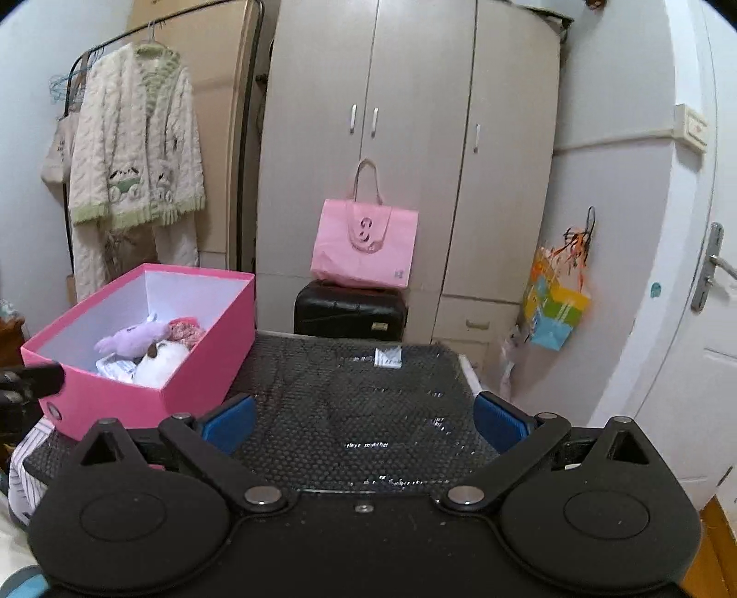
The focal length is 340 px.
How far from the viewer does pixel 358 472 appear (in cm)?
32.2

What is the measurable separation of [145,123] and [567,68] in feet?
5.02

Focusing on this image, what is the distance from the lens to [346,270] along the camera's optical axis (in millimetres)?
1072

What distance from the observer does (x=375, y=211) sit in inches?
42.09

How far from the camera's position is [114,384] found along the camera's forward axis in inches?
8.83

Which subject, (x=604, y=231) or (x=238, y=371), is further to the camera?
(x=604, y=231)

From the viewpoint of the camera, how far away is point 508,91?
0.93 m

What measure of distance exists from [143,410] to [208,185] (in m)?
1.23

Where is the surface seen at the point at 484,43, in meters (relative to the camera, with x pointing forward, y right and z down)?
(0.853, 0.430, -0.970)

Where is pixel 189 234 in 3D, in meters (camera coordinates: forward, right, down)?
(1.249, -0.705, -0.350)

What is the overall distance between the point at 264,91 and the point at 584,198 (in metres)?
1.33

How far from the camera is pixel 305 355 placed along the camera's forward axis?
51.2cm

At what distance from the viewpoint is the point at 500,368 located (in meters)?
1.24

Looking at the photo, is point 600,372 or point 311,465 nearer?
point 311,465

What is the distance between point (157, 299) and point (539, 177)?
4.031 feet

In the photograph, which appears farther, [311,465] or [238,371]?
[238,371]

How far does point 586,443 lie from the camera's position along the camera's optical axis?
0.253 ft

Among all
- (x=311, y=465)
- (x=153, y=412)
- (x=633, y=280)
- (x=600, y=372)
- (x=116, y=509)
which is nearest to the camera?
(x=116, y=509)

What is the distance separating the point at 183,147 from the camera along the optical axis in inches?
39.49

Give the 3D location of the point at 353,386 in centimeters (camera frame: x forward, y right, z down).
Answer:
(45.7, -1.2, 8.9)

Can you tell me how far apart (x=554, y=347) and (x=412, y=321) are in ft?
1.86

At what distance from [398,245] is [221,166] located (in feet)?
2.52

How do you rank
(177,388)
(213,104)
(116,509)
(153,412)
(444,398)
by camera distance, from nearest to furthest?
(116,509) → (153,412) → (177,388) → (444,398) → (213,104)
